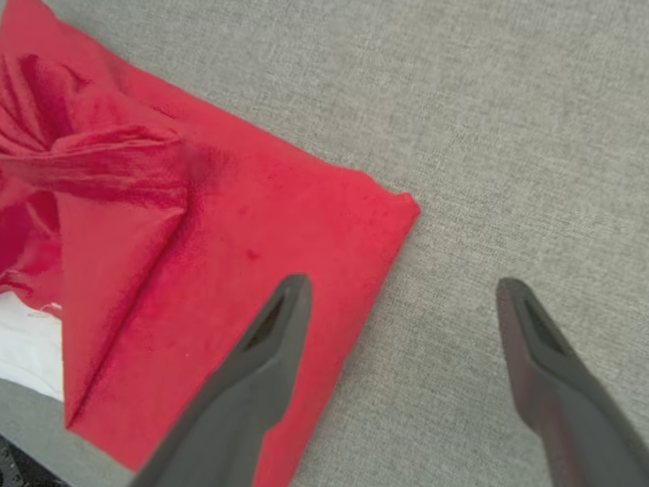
**Question:** Find the distance between the spot at (x=304, y=105) and the spot at (x=247, y=190). Use mm.
**Answer:** 48mm

**Question:** How far is the spot at (x=223, y=29) away from the spot at (x=574, y=101)? Use mm.
**Answer:** 164mm

**Question:** Need depth of the spot at (x=223, y=29) from the camera. Use mm.
**Answer:** 229mm

**Question:** Estimate how far from the lens the spot at (x=339, y=200) is. Use mm.
**Answer:** 184mm

